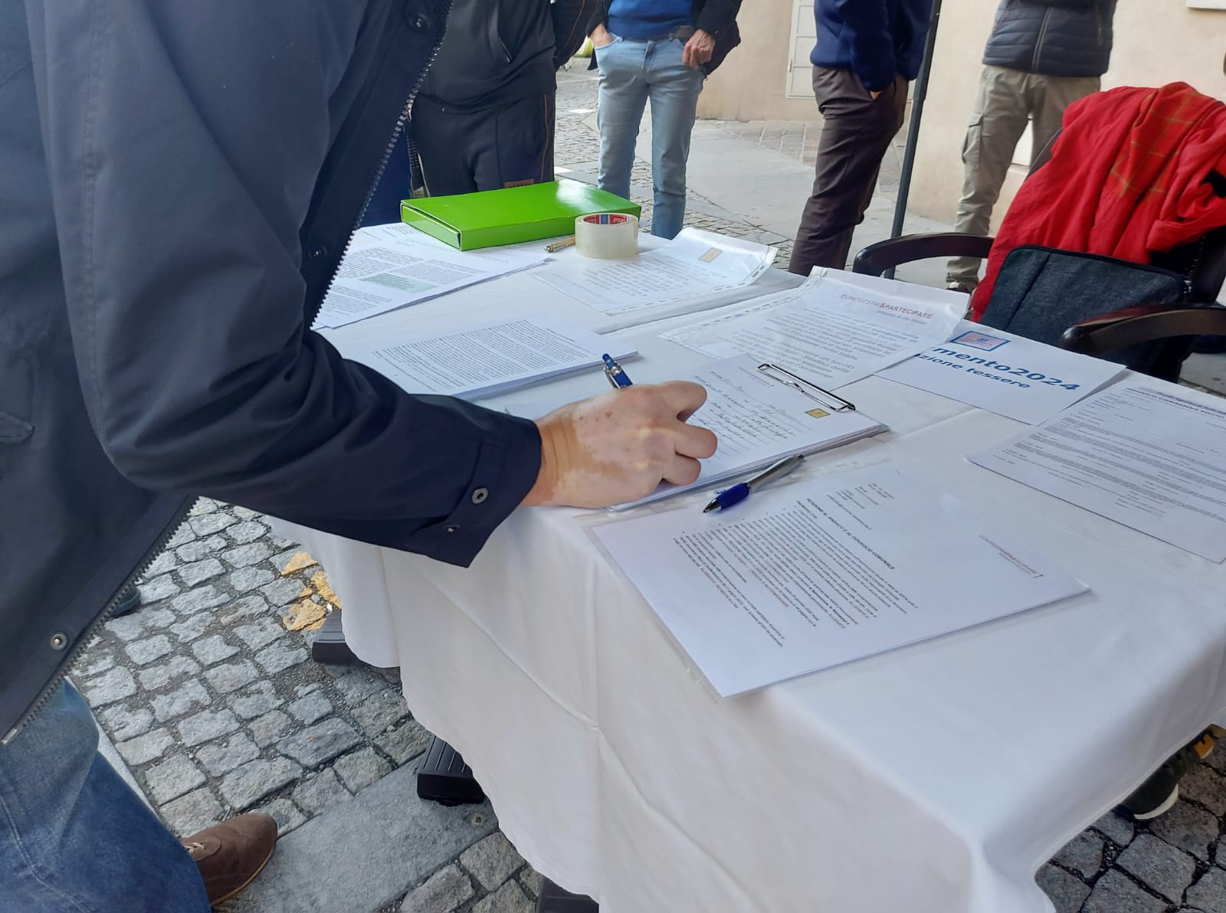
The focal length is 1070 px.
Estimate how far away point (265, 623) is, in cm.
149.9
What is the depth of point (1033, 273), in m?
1.52
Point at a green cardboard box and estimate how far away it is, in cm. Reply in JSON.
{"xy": [510, 212], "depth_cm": 133.2}
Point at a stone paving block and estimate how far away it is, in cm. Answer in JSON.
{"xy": [257, 781], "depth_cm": 123.5}
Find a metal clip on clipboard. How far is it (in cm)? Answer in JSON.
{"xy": [807, 387], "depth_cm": 89.4}
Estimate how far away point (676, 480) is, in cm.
75.2
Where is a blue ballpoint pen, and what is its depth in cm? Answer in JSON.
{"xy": [753, 483], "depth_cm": 76.1}
